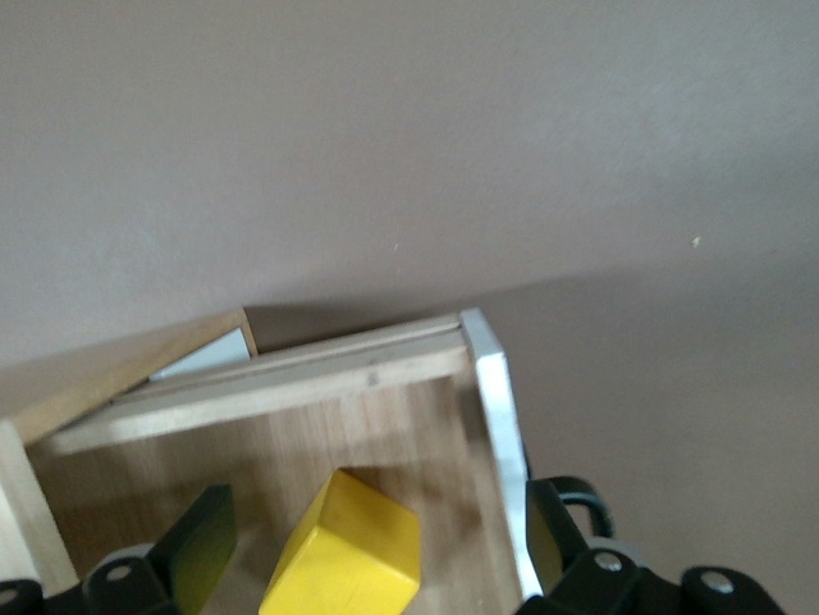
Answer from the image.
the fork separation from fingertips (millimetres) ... no fork in view
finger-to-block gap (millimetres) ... 49
